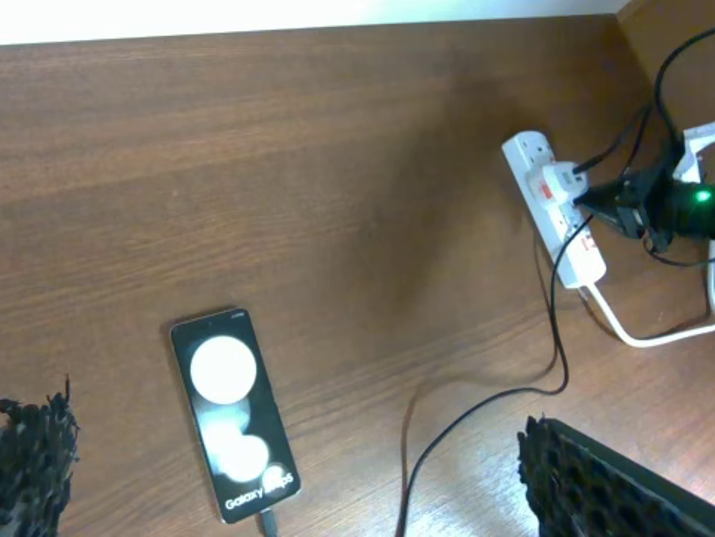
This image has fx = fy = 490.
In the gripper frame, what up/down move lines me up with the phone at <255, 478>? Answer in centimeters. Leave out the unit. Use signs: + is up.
-25.7
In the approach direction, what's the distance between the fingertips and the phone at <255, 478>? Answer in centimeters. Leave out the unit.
21.1
